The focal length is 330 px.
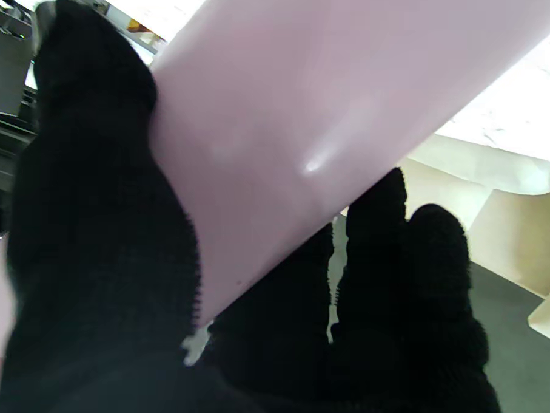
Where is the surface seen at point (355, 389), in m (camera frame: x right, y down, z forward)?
(0.024, 0.054, 0.094)

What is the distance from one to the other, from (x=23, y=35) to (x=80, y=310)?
126.3 cm

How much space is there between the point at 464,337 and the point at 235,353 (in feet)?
0.224

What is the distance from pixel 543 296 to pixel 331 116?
496mm

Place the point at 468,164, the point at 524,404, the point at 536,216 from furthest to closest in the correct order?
1. the point at 468,164
2. the point at 536,216
3. the point at 524,404

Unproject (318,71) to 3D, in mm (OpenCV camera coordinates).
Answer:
(11, -33, 82)

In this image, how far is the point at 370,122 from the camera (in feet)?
0.285

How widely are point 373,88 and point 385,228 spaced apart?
0.050 meters

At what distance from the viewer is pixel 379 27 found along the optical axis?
0.078 meters

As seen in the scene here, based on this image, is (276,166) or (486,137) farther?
(486,137)

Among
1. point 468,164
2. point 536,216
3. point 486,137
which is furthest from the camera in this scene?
point 468,164

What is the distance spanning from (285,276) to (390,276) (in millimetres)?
35

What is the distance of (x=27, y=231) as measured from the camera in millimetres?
55

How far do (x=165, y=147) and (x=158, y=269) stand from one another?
0.040 metres

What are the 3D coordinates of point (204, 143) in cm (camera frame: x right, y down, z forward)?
(-1.8, -1.6, 8.7)

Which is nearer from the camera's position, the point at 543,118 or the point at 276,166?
the point at 276,166

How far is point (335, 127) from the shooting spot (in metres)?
0.086

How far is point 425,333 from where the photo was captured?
0.094 metres

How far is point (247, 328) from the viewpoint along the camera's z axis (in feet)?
0.348

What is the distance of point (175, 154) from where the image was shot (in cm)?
8.7

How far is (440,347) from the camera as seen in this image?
91 mm

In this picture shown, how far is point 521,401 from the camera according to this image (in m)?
0.403

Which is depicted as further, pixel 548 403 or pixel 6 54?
pixel 6 54
